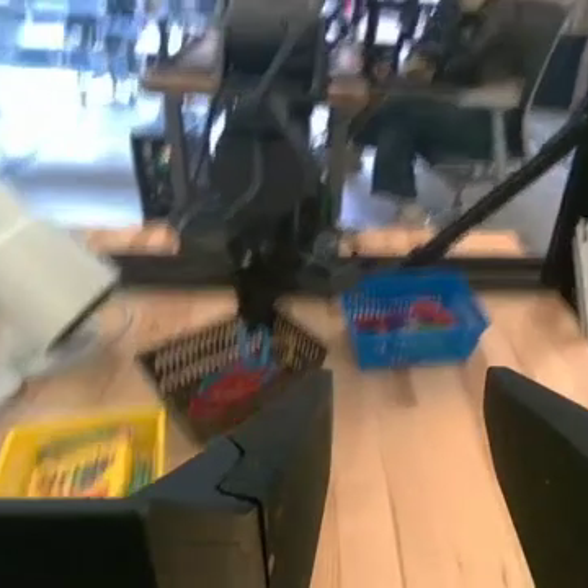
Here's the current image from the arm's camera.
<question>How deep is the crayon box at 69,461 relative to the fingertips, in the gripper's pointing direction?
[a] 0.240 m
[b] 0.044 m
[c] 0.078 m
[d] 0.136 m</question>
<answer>a</answer>
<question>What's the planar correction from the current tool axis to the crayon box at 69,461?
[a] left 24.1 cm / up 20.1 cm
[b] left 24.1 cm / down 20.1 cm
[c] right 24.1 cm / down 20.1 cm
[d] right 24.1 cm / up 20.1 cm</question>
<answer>b</answer>
